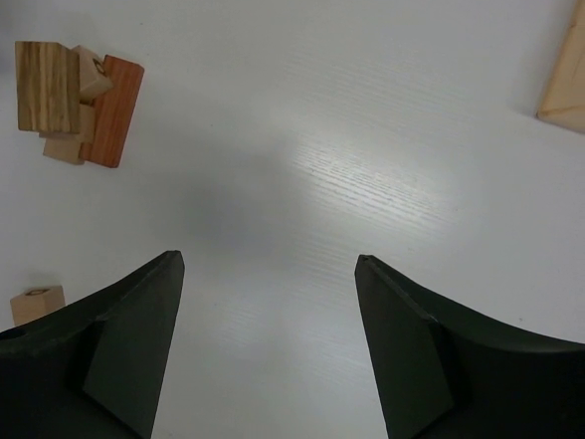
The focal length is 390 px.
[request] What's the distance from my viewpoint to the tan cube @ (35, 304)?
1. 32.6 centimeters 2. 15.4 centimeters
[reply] 1
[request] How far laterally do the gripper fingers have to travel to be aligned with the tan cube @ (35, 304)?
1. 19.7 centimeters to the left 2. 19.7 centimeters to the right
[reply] 1
